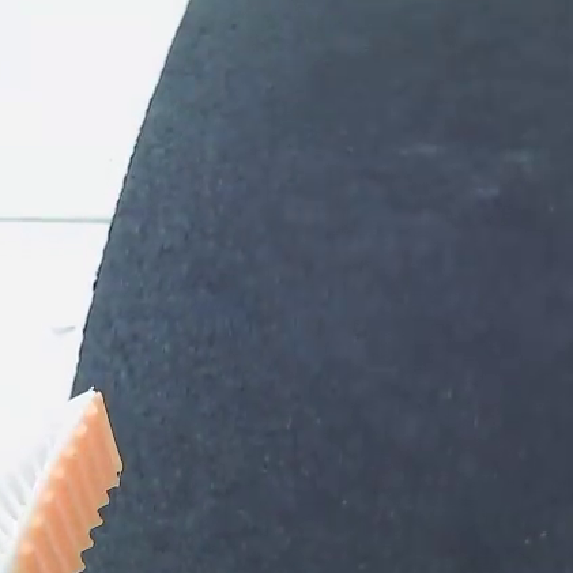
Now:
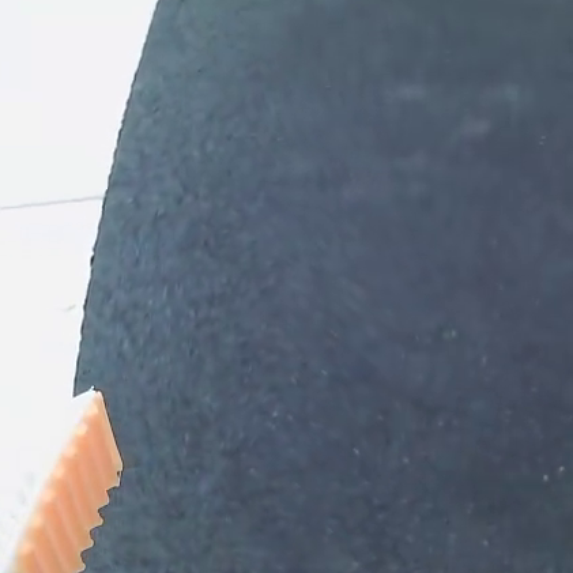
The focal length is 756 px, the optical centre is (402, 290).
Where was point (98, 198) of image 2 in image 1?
[105, 222]
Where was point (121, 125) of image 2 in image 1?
[133, 151]
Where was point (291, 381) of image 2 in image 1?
[285, 428]
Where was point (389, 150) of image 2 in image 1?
[399, 205]
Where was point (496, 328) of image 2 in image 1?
[489, 392]
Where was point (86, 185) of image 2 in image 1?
[93, 206]
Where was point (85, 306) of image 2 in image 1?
[84, 330]
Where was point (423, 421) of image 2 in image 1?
[412, 477]
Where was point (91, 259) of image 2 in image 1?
[94, 284]
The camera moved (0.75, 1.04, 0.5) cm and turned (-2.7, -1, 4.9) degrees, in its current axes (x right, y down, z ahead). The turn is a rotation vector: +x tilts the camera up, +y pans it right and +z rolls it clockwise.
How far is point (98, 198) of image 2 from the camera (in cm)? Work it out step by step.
In image 1: (105, 222)
Lens distortion: too large to triangulate
Depth ≈ 42.2 cm
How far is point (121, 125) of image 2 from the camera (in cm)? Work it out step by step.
In image 1: (133, 151)
Lens distortion: too large to triangulate
Depth ≈ 43.3 cm
